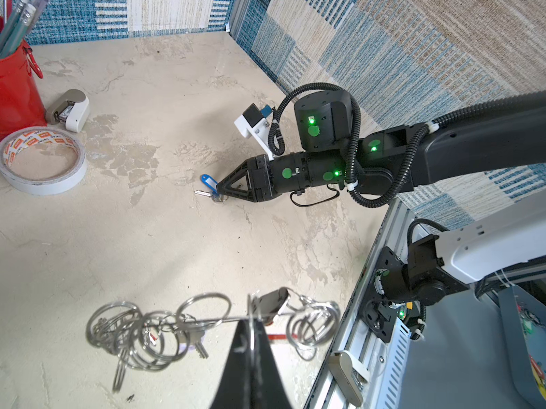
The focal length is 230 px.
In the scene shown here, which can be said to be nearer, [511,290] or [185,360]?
[185,360]

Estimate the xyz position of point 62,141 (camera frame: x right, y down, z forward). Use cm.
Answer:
(-31.4, -8.8, 30.6)

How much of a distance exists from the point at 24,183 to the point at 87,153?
0.092 meters

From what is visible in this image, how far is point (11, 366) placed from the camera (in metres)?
0.203

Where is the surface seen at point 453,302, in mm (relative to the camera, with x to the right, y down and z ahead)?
(436, 223, 622)

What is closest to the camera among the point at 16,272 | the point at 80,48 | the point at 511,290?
the point at 16,272

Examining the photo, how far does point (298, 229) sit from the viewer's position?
0.476m

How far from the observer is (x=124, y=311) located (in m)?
0.269

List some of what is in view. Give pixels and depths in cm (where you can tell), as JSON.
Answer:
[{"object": "keyring", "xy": [211, 320]}, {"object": "black tag", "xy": [273, 301]}, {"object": "silver key", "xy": [198, 345], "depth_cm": 29.6}]

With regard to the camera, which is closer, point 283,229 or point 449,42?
point 283,229

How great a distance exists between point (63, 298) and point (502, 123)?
1.637 ft

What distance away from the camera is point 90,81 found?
38.4 cm

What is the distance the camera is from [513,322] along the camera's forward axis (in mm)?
662

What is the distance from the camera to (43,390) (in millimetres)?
208

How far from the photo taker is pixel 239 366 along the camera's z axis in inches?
2.79

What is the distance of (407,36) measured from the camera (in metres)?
0.546

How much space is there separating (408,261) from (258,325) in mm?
427

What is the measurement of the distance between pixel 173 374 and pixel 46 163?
1.041ft
